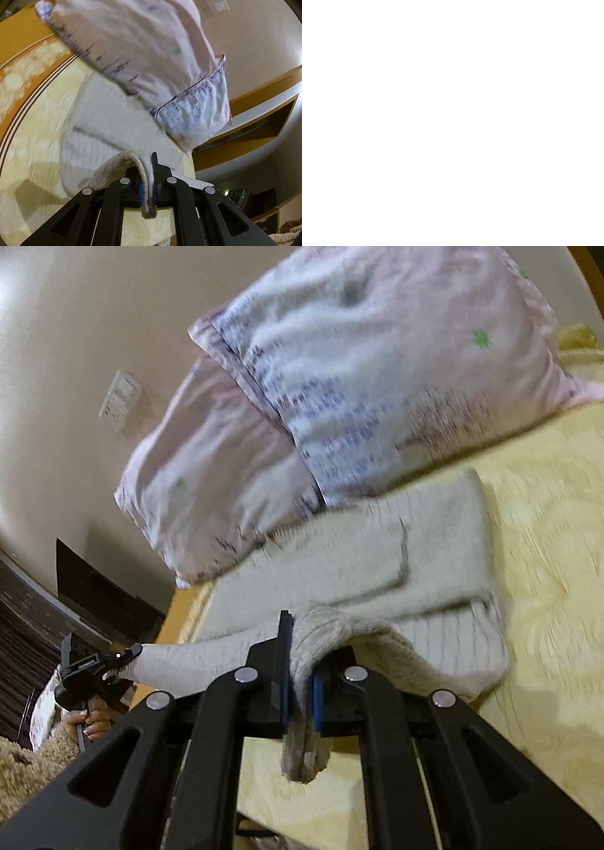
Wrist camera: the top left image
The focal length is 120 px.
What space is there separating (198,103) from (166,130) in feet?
0.591

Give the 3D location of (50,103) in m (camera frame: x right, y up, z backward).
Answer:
(-0.182, 0.037, -0.165)

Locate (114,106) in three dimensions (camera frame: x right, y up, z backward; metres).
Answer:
(-0.095, 0.044, -0.306)

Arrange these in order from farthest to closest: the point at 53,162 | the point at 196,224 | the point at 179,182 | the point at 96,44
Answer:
1. the point at 96,44
2. the point at 53,162
3. the point at 179,182
4. the point at 196,224

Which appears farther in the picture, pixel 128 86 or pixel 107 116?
pixel 128 86

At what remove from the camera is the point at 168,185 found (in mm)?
74

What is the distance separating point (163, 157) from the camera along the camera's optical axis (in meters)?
0.429

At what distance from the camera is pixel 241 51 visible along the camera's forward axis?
0.379m

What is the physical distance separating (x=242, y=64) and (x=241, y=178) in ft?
12.705

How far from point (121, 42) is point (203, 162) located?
1993 millimetres

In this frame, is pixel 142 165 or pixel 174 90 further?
pixel 174 90

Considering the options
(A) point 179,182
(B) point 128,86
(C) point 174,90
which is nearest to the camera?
(A) point 179,182

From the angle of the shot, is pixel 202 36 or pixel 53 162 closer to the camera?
pixel 53 162

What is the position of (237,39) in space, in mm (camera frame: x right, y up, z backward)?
(364, 357, -328)

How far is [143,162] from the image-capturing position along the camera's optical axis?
90 millimetres

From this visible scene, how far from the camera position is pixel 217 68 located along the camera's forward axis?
424 mm

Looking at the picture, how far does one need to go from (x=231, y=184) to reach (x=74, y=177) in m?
4.213

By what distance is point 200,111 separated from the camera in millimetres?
504

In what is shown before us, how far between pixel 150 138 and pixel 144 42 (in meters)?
0.291

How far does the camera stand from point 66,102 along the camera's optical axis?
198 mm

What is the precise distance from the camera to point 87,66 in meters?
0.281

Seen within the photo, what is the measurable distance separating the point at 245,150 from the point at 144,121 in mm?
1938

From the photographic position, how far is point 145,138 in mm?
380
